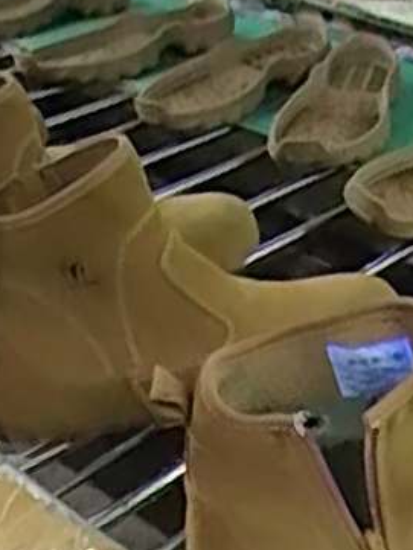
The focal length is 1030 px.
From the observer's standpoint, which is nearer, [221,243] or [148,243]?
[148,243]

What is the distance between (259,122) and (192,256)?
0.480 meters

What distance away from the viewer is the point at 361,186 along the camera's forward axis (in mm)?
891

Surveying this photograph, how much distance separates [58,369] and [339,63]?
2.110 ft

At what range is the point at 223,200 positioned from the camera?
0.763 metres

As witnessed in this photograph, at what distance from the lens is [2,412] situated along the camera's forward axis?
1.997ft

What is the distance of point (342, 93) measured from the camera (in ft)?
3.544

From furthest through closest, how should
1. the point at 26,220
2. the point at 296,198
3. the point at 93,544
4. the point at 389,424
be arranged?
the point at 296,198 → the point at 26,220 → the point at 93,544 → the point at 389,424

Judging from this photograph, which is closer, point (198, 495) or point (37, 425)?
point (198, 495)

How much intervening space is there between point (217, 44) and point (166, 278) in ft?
2.035

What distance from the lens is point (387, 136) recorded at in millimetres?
1016

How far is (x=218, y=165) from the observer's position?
3.246ft

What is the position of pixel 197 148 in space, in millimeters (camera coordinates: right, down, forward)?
(-9, -125, 1033)

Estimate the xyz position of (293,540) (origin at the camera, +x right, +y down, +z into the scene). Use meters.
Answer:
(0.040, 0.121, 0.463)

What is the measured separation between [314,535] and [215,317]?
0.682ft

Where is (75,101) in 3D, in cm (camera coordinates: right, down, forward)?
(-14.3, -18.9, 114.3)

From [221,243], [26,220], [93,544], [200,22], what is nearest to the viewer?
[93,544]

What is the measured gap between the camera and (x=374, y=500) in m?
0.449

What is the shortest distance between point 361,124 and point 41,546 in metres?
0.654

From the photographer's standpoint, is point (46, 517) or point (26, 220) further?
point (26, 220)

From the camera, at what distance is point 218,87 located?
1120 mm

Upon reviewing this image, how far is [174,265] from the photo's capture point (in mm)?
618
